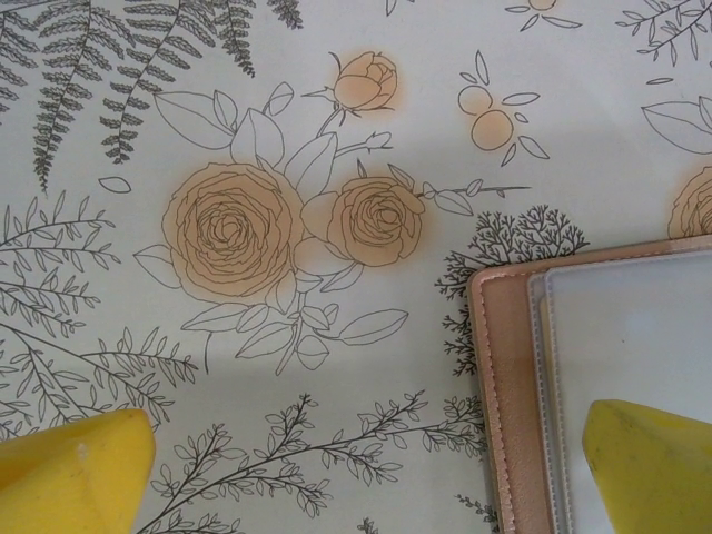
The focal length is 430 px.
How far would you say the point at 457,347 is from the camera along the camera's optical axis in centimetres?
12.6

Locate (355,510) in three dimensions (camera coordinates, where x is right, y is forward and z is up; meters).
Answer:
(-0.001, 0.125, -0.070)

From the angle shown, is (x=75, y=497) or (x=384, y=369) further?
(x=384, y=369)

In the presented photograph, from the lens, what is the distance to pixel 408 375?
12.5 cm

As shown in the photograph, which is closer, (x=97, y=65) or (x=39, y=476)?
(x=39, y=476)

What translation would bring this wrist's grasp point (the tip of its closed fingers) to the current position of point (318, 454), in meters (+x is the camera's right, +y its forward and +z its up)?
(-0.014, 0.031, -0.020)

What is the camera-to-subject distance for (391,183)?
125 mm

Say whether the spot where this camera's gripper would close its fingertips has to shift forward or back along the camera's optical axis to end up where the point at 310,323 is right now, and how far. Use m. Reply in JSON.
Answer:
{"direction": "forward", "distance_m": 0.031}

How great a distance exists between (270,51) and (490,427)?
0.124 m

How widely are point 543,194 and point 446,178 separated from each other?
0.029 metres

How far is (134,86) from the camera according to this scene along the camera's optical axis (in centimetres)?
12.4

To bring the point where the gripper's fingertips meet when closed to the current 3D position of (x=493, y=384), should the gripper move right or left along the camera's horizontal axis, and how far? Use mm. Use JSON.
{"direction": "right", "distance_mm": 35}

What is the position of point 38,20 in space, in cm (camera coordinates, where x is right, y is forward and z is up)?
(-9.2, 12.3, 7.1)

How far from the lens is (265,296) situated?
0.124 m

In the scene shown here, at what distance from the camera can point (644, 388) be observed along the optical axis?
12.7 cm

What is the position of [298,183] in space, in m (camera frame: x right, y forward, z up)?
(-0.018, 0.125, 0.024)

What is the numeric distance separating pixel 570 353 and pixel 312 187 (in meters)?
0.090

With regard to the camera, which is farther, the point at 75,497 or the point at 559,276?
the point at 559,276

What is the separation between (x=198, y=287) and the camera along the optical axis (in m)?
0.124

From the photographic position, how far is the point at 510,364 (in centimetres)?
12.0

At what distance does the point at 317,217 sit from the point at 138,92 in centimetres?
6.3

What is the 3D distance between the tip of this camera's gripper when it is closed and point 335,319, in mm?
38

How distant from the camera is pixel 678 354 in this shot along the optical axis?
0.127 m

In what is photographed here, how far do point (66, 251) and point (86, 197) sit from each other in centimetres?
1.7
